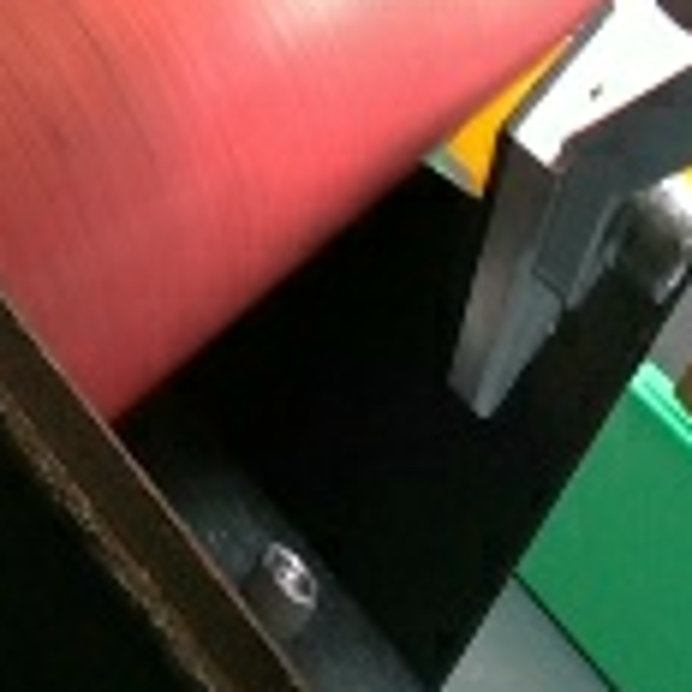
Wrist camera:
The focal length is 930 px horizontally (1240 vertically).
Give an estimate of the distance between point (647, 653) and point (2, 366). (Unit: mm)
about 214 millimetres
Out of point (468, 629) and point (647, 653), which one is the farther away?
point (647, 653)
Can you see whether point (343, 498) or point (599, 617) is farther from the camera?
point (599, 617)
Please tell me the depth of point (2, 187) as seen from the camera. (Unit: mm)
about 85 millimetres
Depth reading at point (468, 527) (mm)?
about 154 millimetres
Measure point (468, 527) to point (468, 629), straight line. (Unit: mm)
about 12 millimetres
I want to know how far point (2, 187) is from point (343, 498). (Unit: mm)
about 88 millimetres
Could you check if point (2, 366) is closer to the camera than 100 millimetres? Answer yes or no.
yes
